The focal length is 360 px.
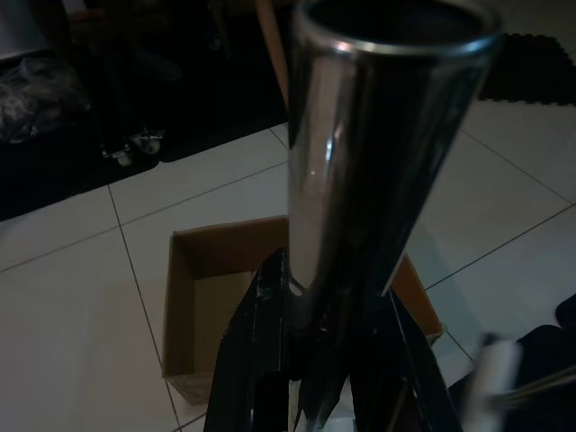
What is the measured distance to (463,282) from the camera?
755 millimetres

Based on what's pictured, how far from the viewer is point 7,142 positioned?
3.634 ft

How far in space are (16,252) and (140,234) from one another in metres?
0.30

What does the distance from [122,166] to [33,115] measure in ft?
1.23

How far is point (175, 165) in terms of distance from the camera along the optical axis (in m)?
1.03

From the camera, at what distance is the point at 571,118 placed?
1065 mm

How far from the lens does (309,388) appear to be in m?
0.08

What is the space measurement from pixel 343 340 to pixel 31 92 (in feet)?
4.50

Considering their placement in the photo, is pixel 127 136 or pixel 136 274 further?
pixel 127 136

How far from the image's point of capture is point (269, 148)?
105.1 cm

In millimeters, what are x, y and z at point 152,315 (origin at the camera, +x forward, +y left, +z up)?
(729, 281, -207)

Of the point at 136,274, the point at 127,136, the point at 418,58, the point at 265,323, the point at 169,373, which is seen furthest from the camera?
the point at 127,136

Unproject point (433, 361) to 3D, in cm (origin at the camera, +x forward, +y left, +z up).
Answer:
(6.6, -2.7, -2.7)

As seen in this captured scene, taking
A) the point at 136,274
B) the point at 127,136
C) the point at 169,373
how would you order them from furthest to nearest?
the point at 127,136 → the point at 136,274 → the point at 169,373

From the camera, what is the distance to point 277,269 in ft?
0.27

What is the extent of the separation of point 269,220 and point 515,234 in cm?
58.4

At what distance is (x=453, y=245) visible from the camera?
81.1 cm

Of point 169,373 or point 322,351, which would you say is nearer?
point 322,351

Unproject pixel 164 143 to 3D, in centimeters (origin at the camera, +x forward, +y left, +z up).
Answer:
(107.5, 37.7, 21.6)

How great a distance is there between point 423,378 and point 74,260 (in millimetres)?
927

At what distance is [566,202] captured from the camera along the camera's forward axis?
2.846 feet

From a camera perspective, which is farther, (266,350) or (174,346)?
(174,346)

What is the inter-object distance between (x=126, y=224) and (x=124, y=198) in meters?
0.10
